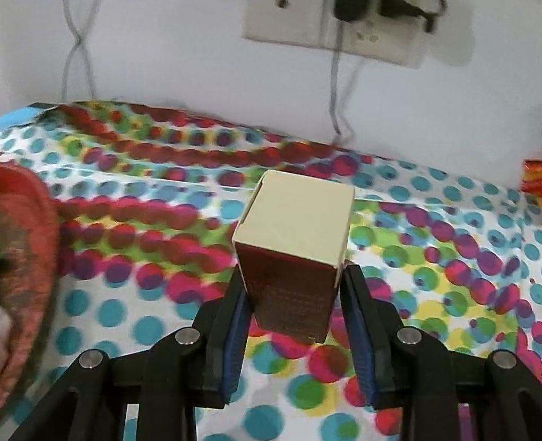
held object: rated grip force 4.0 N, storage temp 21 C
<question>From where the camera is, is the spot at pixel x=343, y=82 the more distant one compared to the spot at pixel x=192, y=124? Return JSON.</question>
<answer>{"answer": false}</answer>
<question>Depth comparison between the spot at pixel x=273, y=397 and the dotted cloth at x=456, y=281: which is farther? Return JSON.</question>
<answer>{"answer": "dotted cloth at x=456, y=281"}</answer>
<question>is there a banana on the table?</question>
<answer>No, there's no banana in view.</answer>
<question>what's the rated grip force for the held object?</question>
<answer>The rated grip force is 4.0 N.</answer>
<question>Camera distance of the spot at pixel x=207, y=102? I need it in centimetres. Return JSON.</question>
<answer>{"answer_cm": 37.2}</answer>
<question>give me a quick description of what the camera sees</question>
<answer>A black gripper is holding a blocky object with a pale top over a table covered in multicoloured dots, with part of a reddish-brown round container at the left and a pale wall with cables behind.</answer>
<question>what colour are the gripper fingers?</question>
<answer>The gripper fingers are black.</answer>
